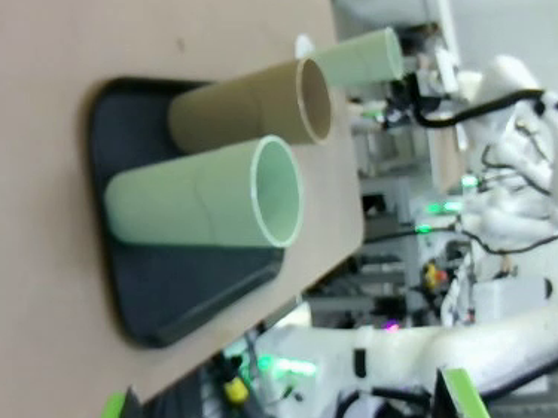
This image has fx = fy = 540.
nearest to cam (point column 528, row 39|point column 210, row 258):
Point column 210, row 258
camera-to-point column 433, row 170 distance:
211 cm
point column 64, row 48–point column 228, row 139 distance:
18 cm
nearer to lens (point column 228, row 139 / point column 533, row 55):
Point column 228, row 139
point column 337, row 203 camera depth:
99 cm
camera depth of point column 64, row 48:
43 cm
